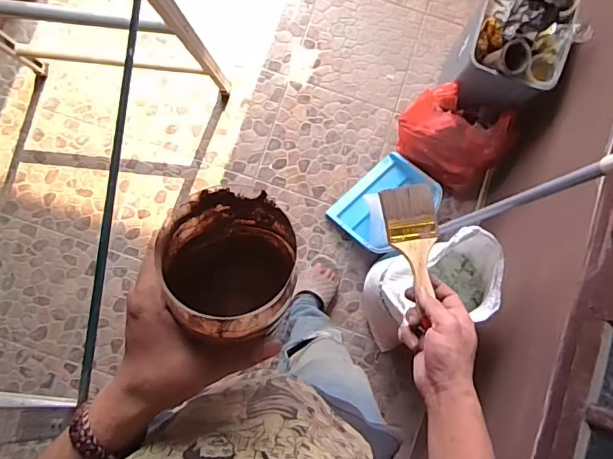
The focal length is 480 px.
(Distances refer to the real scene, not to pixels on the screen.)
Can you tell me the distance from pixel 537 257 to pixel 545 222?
78 millimetres

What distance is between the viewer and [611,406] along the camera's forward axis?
2.542ft

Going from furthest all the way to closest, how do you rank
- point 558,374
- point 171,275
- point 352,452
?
point 558,374 → point 352,452 → point 171,275

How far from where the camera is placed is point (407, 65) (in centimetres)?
159.0

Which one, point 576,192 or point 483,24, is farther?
point 483,24

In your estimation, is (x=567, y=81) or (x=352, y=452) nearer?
(x=352, y=452)

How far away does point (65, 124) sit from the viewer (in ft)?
4.844

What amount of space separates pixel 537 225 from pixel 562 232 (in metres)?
0.069

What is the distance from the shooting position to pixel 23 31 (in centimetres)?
154.0

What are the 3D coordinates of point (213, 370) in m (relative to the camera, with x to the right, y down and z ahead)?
(-0.064, 0.097, 0.319)

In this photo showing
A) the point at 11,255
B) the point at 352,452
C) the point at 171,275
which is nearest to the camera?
the point at 171,275

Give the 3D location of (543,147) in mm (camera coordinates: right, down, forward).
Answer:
(604, -208, 1282)

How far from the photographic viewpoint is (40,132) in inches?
57.82

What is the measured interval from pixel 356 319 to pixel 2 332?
1.089m

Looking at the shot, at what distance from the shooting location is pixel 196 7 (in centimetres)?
157.7

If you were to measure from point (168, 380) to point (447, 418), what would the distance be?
0.294m

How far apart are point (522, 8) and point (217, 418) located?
4.036ft

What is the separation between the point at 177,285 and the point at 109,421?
0.106 metres

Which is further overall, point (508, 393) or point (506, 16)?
point (506, 16)

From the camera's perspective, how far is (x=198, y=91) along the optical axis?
58.97 inches

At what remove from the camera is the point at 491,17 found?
4.007 ft

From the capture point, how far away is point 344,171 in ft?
4.950

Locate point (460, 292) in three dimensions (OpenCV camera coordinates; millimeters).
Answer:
(354, 146, 1132)
